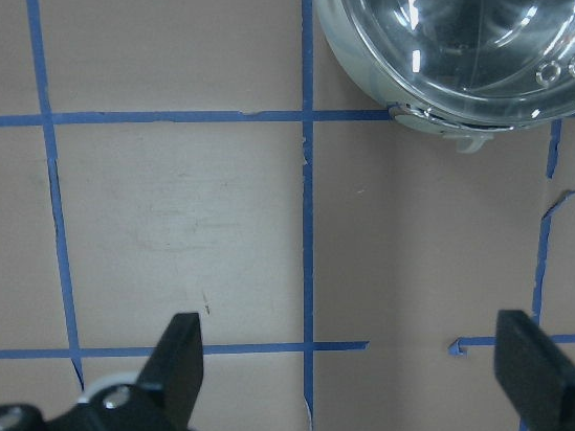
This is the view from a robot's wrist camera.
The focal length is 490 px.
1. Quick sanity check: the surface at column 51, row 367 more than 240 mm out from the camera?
yes
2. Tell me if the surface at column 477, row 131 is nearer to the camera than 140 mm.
no
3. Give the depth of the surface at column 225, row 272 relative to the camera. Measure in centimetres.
That's 48 cm.
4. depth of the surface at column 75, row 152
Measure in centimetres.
Roughly 46 cm from the viewpoint.
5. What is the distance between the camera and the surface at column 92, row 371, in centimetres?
I'd estimate 51 cm.
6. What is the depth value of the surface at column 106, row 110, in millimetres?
The surface at column 106, row 110 sits about 448 mm away.
